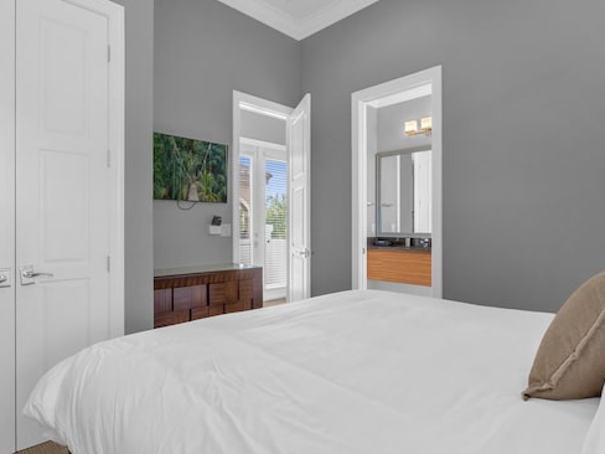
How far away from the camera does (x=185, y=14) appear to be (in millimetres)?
3120

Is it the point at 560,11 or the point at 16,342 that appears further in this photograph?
the point at 560,11

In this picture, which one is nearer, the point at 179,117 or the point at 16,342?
the point at 16,342

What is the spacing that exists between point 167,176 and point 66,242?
111 cm

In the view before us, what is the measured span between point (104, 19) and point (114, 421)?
2276 mm

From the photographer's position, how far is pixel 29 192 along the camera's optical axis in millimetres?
1926

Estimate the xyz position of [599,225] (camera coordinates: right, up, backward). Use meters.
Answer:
(1.78, 0.01, -2.38)

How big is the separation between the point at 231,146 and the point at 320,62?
135 centimetres

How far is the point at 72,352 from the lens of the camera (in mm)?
2077

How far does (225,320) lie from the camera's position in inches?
63.3

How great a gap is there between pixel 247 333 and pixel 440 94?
252 cm

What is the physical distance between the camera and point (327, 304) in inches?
76.3

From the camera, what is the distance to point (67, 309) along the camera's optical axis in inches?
81.1

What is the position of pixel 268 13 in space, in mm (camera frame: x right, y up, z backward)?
(-342, 2104, -3689)

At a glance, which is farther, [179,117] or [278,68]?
[278,68]

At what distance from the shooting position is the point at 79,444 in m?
1.00

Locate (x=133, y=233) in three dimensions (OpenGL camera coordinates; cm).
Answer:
(-107, -4, -233)

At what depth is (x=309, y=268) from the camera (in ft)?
12.2

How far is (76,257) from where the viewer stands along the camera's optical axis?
6.86 feet

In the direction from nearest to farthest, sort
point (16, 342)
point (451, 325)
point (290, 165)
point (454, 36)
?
1. point (451, 325)
2. point (16, 342)
3. point (454, 36)
4. point (290, 165)

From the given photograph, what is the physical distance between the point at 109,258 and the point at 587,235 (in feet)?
9.58

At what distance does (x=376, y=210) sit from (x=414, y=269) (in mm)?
1065

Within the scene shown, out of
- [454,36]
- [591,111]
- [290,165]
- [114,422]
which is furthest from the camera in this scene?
[290,165]
